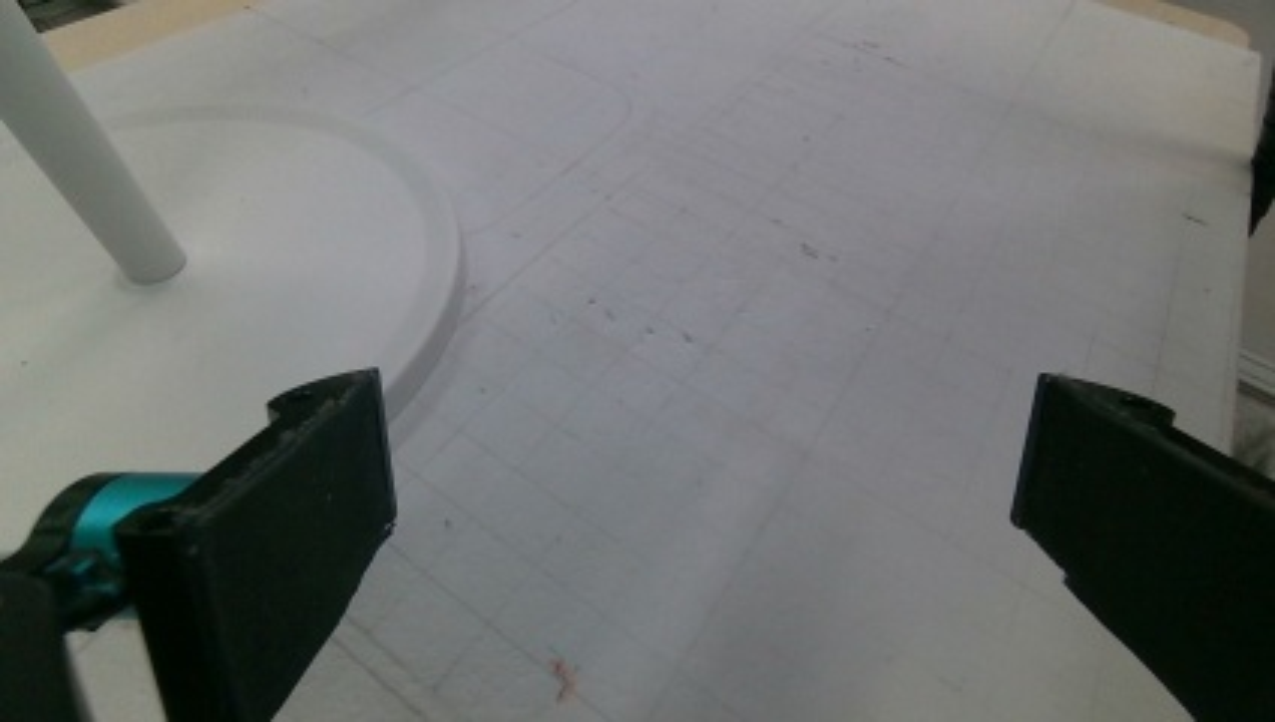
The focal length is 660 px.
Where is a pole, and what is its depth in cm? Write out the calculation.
Pixel: (85, 166)
Opposite edges: (41, 169), (101, 129)
Apparent span = √((101 − 41)² + (169 − 129)²) = 72 px
Physical span ≈ 1.9 cm
Distance from the camera = focal length × physical span / apparent span = 660 × 1.9 / 72 = 17.4 cm
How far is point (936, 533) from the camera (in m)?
0.198
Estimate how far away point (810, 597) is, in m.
0.182
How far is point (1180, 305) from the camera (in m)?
0.271
